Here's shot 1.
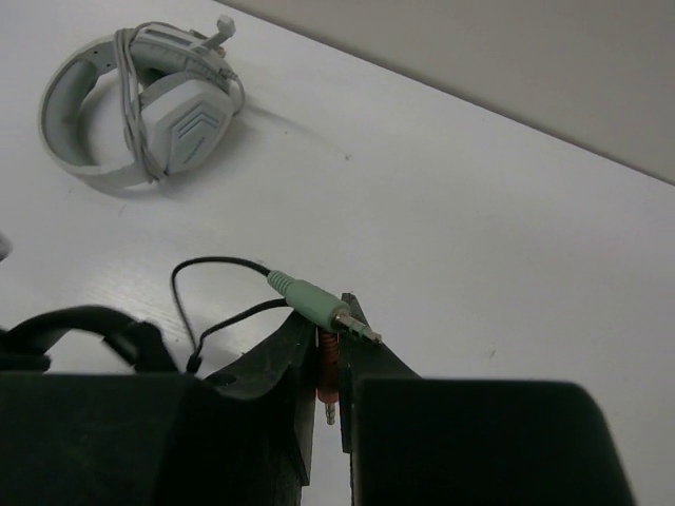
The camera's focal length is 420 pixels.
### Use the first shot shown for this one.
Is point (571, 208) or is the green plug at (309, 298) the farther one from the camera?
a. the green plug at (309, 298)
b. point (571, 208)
b.

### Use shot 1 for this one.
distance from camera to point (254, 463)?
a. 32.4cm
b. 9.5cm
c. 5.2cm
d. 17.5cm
c.

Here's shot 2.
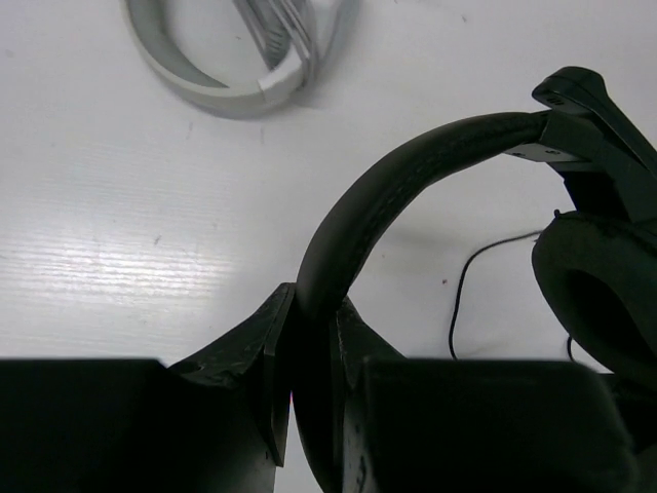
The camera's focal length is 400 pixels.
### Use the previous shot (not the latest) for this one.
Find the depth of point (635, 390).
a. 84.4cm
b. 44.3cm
b.

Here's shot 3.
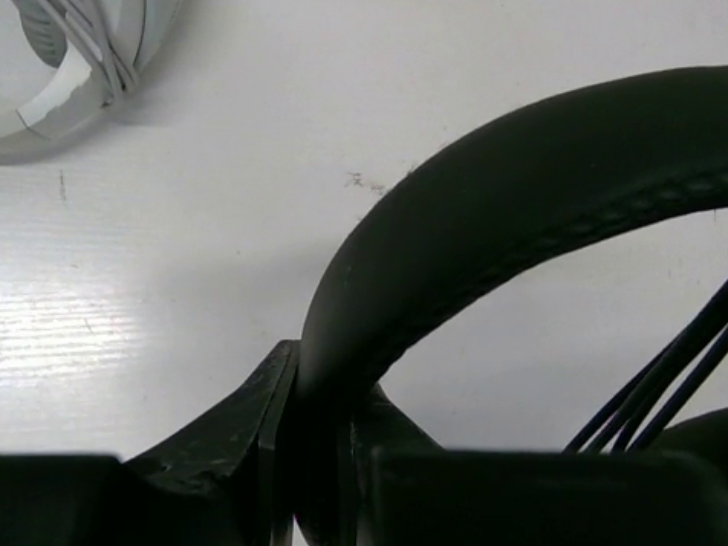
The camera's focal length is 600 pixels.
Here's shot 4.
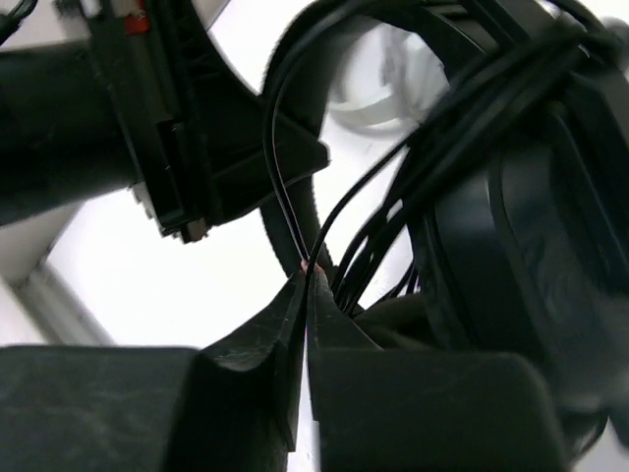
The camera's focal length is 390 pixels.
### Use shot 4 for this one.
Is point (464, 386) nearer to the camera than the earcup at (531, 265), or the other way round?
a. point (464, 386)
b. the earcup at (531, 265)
a.

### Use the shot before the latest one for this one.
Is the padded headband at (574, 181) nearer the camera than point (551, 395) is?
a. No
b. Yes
b.

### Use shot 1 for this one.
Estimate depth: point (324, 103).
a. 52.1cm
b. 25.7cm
a.

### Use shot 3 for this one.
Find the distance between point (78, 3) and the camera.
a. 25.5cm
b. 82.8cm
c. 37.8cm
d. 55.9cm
a.

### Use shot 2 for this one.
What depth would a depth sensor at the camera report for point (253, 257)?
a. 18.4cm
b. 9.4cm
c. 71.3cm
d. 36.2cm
d.

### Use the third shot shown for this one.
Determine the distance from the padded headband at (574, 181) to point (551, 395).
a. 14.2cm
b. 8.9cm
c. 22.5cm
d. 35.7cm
d.

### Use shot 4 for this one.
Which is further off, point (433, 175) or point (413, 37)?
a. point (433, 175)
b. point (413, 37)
b.

